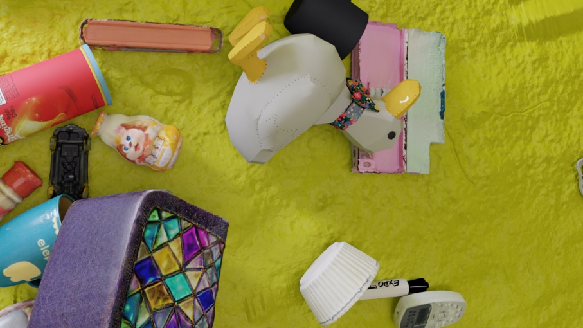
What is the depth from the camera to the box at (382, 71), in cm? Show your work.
Edges: (394, 23), (394, 173)
Actual size across the view ≈ 22.8 cm
Apparent size = 173 - 23 = 150 px
Focal length ≈ 590 px
Distance from the camera = focal length * actual size / apparent size = 590 * 22.8 / 150 = 89.7 cm
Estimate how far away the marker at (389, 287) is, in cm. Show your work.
Edges: (365, 291), (428, 285)
Actual size across the view ≈ 9.5 cm
Apparent size = sqrt((428 - 365)^2 + (291 - 285)^2) = 63 px
Distance from the camera = focal length * actual size / apparent size = 590 * 9.5 / 63 = 89.0 cm
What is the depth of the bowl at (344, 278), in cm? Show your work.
Edges: (316, 320), (376, 260)
Actual size across the view ≈ 11.6 cm
Apparent size = sqrt((376 - 316)^2 + (320 - 260)^2) = 85 px
Distance from the camera = focal length * actual size / apparent size = 590 * 11.6 / 85 = 80.5 cm
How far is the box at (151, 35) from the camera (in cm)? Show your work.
Edges: (79, 33), (222, 39)
Actual size across the view ≈ 18.8 cm
Apparent size = sqrt((222 - 79)^2 + (39 - 33)^2) = 143 px
Distance from the camera = focal length * actual size / apparent size = 590 * 18.8 / 143 = 77.6 cm
